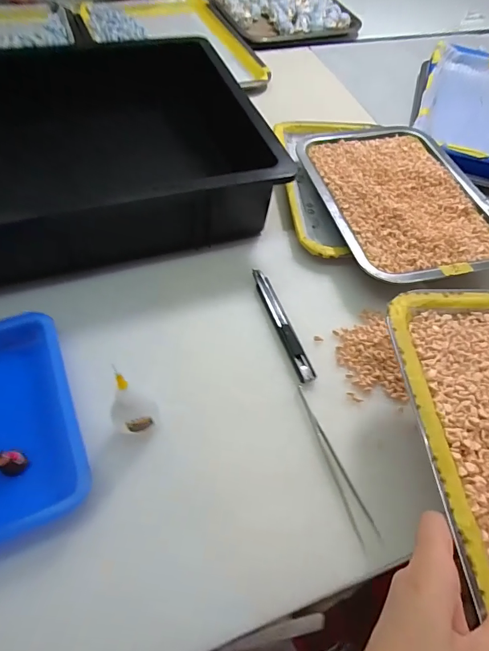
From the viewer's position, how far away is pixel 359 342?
0.38 meters

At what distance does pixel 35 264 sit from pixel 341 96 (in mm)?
567

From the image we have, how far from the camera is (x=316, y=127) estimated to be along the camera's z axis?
1.841ft

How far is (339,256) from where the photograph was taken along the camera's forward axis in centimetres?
42.6

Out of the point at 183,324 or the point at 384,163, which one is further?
the point at 384,163

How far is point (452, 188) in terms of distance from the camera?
0.48 metres

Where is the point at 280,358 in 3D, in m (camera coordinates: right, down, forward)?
(0.034, 0.031, 0.370)

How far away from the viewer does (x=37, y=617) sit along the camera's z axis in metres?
0.24

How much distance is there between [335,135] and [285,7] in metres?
0.45

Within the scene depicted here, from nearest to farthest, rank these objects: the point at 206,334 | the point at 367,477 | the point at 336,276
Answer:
the point at 367,477, the point at 206,334, the point at 336,276

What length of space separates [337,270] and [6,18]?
0.75 m

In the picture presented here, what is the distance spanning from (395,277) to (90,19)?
730 mm

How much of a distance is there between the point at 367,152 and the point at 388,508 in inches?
16.53

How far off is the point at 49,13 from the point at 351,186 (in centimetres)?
67.0

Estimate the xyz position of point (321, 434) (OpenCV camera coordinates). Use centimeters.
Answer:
(6.4, 9.1, 32.7)

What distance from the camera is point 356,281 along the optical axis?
0.43 meters

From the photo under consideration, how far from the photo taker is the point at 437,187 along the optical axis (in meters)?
0.48

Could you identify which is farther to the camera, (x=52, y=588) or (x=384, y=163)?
(x=384, y=163)

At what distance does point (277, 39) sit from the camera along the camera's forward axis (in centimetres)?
74.0

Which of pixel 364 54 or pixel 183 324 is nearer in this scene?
pixel 183 324

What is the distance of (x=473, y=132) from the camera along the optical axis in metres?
0.59

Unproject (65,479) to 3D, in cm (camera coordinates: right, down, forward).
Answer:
(-12.7, 11.0, 27.9)

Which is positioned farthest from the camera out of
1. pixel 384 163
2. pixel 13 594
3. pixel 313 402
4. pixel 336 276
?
pixel 384 163
